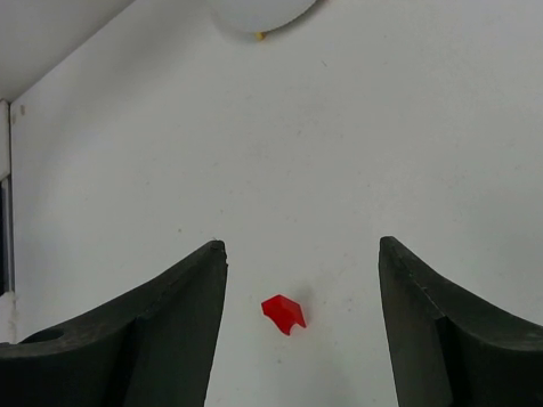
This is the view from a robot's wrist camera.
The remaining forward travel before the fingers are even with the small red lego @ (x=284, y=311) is 58 millimetres.
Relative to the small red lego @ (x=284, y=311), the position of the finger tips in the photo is higher.
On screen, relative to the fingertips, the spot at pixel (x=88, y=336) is lower.
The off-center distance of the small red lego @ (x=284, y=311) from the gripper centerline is 18 millimetres left.
